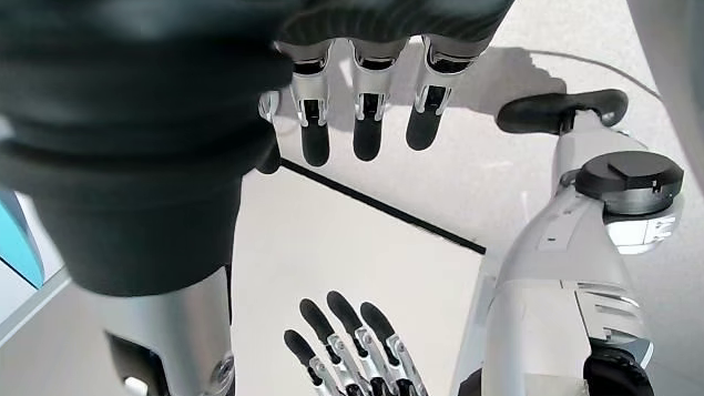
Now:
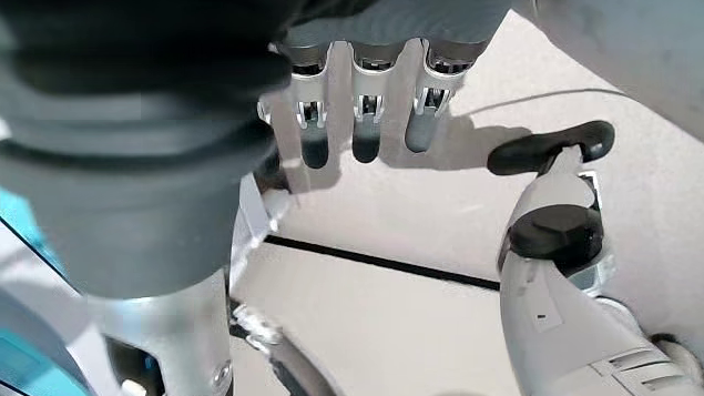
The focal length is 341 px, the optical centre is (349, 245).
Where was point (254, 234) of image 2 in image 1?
hidden
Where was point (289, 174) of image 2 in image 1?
hidden
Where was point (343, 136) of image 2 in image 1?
hidden
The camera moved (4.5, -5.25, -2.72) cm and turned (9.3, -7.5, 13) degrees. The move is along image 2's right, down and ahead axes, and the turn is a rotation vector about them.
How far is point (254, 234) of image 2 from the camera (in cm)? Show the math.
Match in image 1: hidden, so can't triangulate
Depth ≈ 81.4 cm
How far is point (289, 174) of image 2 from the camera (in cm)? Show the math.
Match in image 1: hidden, so can't triangulate
Depth ≈ 92.4 cm
